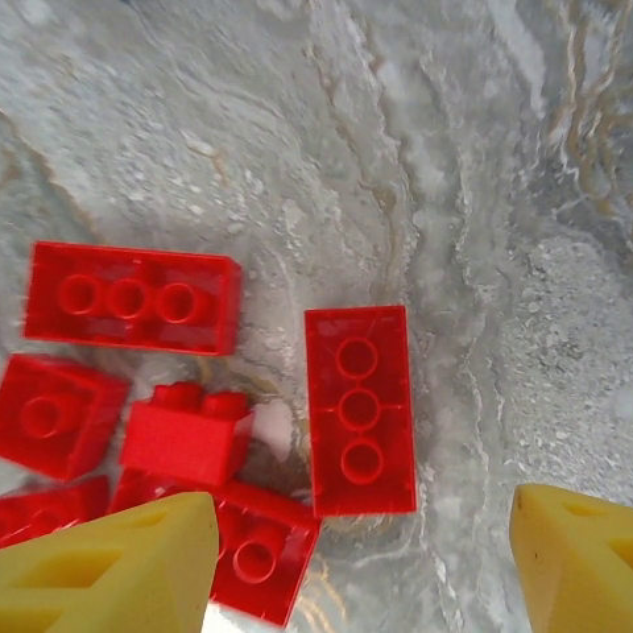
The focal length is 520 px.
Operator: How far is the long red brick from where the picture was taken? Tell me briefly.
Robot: 0.161 m from the camera.
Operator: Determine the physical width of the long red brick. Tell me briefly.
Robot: Something like 0.032 m.
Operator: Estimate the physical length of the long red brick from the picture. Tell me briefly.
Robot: Best guess, 0.064 m.
